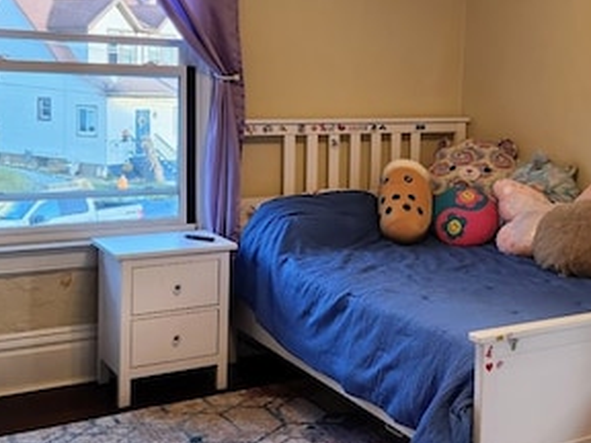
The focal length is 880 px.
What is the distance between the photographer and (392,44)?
4.22m

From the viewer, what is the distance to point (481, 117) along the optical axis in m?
4.34

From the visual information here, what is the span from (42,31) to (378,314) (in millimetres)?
1801

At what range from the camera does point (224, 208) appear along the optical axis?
382 cm

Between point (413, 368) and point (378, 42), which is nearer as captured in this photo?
point (413, 368)

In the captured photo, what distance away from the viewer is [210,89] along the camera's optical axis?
3.84 meters

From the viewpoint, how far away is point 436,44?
14.2 feet

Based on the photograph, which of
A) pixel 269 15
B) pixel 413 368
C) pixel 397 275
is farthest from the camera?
pixel 269 15

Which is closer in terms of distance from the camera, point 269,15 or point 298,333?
point 298,333

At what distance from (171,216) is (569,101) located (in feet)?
6.02

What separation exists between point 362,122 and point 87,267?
1.38 meters

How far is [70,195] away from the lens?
3.75m

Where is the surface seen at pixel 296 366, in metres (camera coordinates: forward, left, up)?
(3.51, -0.01, -0.56)

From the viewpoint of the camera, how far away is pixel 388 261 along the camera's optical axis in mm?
3383

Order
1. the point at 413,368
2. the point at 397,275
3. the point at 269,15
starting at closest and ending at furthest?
the point at 413,368 < the point at 397,275 < the point at 269,15

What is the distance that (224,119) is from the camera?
378cm

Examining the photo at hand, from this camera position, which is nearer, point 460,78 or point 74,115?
point 74,115

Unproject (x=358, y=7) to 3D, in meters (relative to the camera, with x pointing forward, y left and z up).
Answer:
(4.10, -0.30, 1.02)

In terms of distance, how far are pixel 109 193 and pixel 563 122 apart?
2.00 meters

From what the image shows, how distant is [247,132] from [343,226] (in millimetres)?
625

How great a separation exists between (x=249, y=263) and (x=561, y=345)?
1579 mm

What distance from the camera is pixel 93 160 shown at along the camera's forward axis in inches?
148

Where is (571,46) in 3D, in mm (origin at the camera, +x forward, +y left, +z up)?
(3723, -1220, 773)
